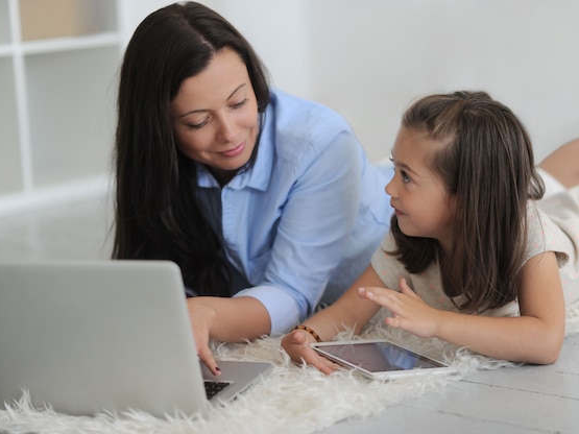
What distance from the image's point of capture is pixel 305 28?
371 centimetres

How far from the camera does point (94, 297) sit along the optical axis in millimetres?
1194

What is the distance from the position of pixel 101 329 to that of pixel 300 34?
105 inches

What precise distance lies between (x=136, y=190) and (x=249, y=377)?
492mm

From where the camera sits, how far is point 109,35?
359cm

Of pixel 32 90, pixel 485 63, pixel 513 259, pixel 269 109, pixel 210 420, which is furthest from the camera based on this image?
pixel 32 90

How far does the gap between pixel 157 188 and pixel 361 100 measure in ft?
6.07

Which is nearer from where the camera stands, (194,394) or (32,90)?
(194,394)

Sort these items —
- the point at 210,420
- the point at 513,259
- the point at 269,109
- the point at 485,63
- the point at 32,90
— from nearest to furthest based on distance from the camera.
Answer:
1. the point at 210,420
2. the point at 513,259
3. the point at 269,109
4. the point at 485,63
5. the point at 32,90

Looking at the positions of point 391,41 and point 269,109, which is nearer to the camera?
point 269,109

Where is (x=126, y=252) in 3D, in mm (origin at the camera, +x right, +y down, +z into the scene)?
(-302, 67, 1816)

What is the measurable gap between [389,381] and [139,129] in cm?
62

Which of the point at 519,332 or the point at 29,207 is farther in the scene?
the point at 29,207

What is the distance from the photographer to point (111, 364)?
1.24m

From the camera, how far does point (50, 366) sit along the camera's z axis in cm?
128

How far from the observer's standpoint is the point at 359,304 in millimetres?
1655

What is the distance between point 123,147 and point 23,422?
0.58 m

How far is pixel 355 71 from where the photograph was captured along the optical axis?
11.5 ft

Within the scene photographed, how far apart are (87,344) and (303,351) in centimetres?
37

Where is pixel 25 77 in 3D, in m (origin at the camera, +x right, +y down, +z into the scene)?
(-1.00, -0.53, 3.72)

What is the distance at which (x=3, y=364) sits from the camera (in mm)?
1316

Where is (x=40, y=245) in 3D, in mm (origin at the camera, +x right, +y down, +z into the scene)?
(-710, 82, 2787)

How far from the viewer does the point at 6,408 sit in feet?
4.35
